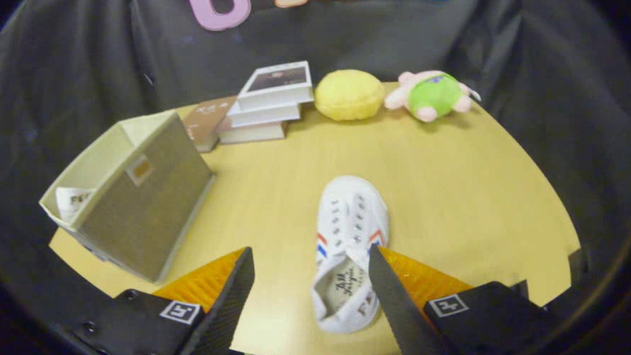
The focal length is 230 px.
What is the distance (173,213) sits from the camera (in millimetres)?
342

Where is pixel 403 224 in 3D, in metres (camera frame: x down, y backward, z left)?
(0.077, -0.306, -0.123)

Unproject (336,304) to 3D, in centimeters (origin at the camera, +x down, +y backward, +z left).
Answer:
(14.5, -20.0, -2.1)

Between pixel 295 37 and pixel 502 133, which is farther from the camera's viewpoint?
pixel 295 37

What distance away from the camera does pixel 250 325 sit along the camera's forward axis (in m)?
0.217

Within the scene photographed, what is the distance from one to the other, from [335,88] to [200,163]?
0.347 meters

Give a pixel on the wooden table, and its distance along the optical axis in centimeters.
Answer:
(477,196), 31.2 centimeters

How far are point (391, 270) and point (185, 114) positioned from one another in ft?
2.896

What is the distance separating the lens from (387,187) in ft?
1.203

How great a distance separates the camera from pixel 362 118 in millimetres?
531

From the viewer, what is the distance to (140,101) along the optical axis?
878mm

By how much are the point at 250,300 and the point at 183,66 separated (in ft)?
3.684

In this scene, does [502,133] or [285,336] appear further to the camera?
[502,133]

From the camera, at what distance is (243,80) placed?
91.6cm

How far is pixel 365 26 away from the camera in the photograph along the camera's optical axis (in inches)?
26.84

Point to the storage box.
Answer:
[145, 206]

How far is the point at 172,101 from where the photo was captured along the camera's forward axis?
97.8cm

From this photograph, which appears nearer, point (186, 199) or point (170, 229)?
point (170, 229)

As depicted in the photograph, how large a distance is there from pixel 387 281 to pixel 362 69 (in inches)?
35.62
